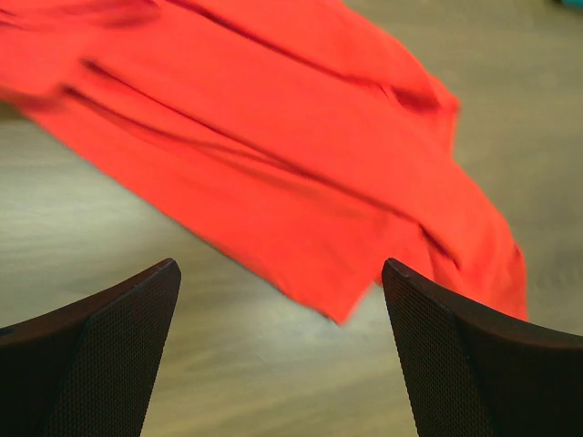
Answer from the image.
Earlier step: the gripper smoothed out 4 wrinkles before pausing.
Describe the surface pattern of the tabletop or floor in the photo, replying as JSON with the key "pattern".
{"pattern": "faint wood-like grain"}
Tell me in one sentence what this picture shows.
A piece of bright red fabric lies loosely on a greyish-brown surface, with two dark gripper fingers in the foreground.
Depth reading at the shirt at (301, 155) (metres)?
0.250 metres
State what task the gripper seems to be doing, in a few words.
Handling or folding cloth
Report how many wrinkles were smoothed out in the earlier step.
4 wrinkles
